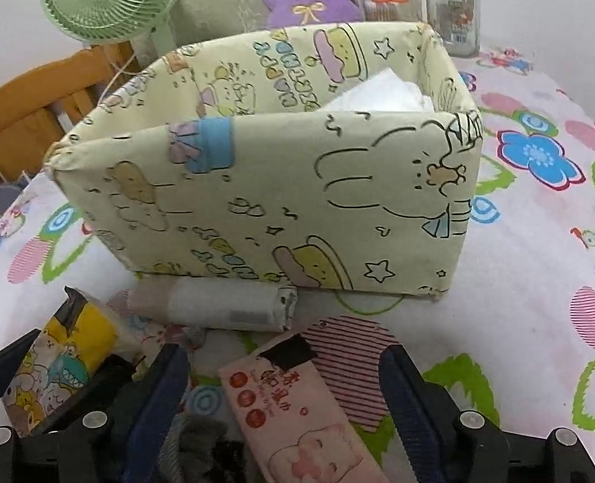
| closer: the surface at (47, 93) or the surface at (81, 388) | the surface at (81, 388) |
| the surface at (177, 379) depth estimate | 9.9 centimeters |
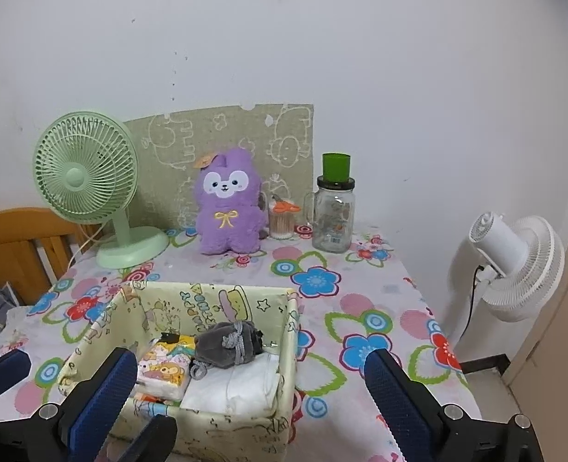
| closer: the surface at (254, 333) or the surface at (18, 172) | the surface at (254, 333) |
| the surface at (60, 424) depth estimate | 4.6 centimeters |
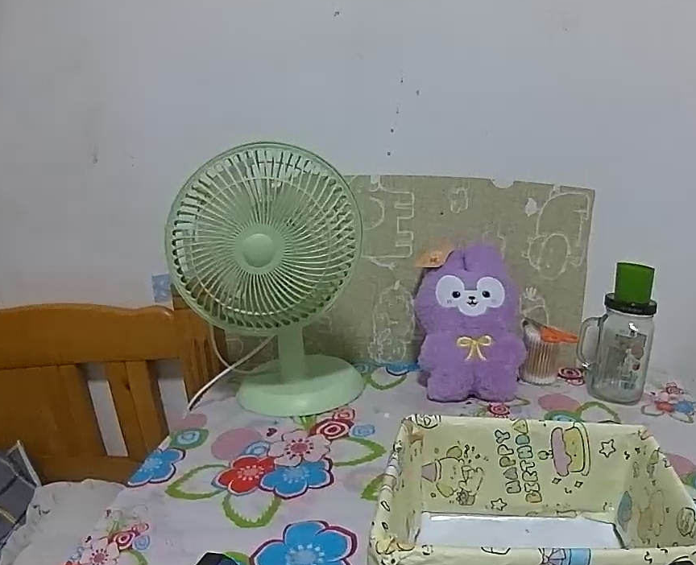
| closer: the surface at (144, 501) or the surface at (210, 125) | the surface at (144, 501) |
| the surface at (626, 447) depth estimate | 31.9 centimeters |
